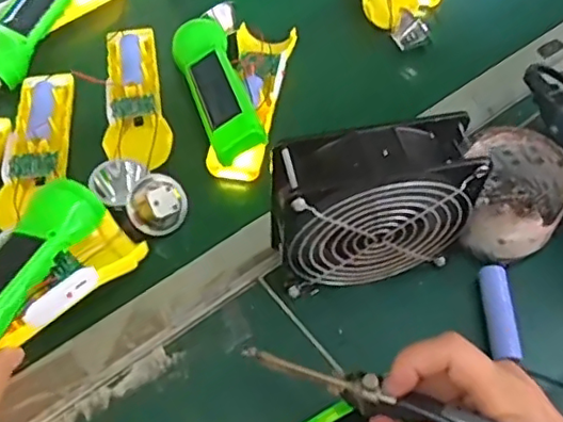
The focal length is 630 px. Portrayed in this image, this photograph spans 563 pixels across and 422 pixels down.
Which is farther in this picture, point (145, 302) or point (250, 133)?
point (250, 133)

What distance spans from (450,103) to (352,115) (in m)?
0.093

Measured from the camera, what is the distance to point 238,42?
1.862 feet

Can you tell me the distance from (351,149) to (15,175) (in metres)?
0.262

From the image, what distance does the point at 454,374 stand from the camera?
31.5cm

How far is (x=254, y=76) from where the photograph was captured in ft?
1.716

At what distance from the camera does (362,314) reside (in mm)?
427

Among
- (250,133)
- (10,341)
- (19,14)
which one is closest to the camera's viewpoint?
(10,341)

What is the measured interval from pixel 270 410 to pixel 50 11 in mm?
414

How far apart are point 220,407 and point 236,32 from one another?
334mm

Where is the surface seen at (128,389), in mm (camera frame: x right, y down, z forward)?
(-96, 112, 393)

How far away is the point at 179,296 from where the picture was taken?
42.5 cm

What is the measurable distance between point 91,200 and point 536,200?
319 mm

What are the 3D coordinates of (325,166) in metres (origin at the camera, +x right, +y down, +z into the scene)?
(0.025, -0.025, 0.353)

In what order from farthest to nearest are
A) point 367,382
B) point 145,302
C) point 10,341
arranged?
1. point 145,302
2. point 10,341
3. point 367,382

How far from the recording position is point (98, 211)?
1.385ft

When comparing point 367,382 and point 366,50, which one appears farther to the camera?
point 366,50

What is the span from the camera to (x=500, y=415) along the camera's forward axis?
1.015 feet

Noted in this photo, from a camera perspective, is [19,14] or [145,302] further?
[19,14]

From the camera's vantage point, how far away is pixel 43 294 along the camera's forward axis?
1.263 feet

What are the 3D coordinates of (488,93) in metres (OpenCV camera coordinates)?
(0.180, -0.102, 0.548)

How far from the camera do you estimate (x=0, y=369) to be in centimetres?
35.6

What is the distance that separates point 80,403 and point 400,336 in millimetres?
209
